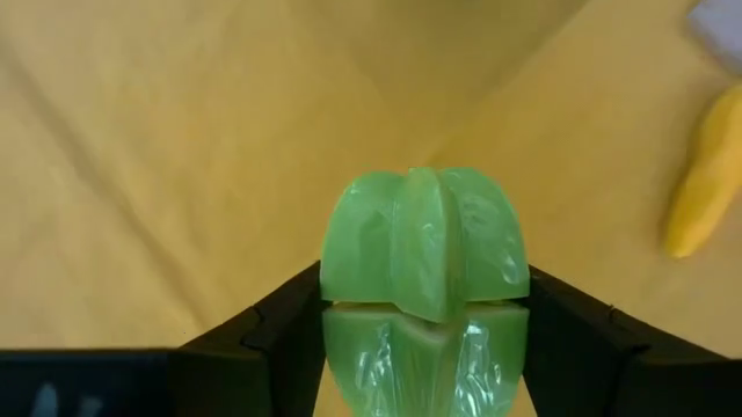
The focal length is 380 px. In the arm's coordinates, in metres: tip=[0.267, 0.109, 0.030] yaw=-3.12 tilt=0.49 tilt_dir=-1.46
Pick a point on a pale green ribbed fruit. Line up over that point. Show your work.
Pale green ribbed fruit: at (423, 272)
Where the gripper would land: (409, 277)
Error right in the image ≈ 0.002 m
Error up in the image ≈ 0.002 m
Image right, in the arm's axes = (cos(yaw), sin(yaw)) = (cos(-3.12), sin(-3.12)) = (-1.000, -0.022)
Image up, in the arm's axes = (-sin(yaw), cos(yaw)) = (0.022, -1.000)
Move = error right · image right + error up · image up = 0.002 · (-1.000, -0.022) + 0.002 · (0.022, -1.000) = (-0.002, -0.002) m
Target = tip + move = (0.267, 0.109) + (-0.002, -0.002) = (0.265, 0.107) m
Length of the move = √((-0.002)² + (-0.002)²) = 0.003 m
Lined up to begin with (within 0.02 m)? 0.003 < 0.02, so yes
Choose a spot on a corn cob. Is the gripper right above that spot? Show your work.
Corn cob: at (704, 180)
Where the gripper would land: (409, 277)
Error right in the image ≈ 0.105 m
Error up in the image ≈ 0.033 m
Image right, in the arm's axes = (cos(yaw), sin(yaw)) = (cos(-3.12), sin(-3.12)) = (-1.000, -0.022)
Image up, in the arm's axes = (-sin(yaw), cos(yaw)) = (0.022, -1.000)
Move = error right · image right + error up · image up = 0.105 · (-1.000, -0.022) + 0.033 · (0.022, -1.000) = (-0.104, -0.035) m
Target = tip + move = (0.267, 0.109) + (-0.104, -0.035) = (0.163, 0.074) m
Length of the move = √((-0.104)² + (-0.035)²) = 0.110 m
Lined up (within 0.02 m)? 0.110 ≥ 0.02, so no
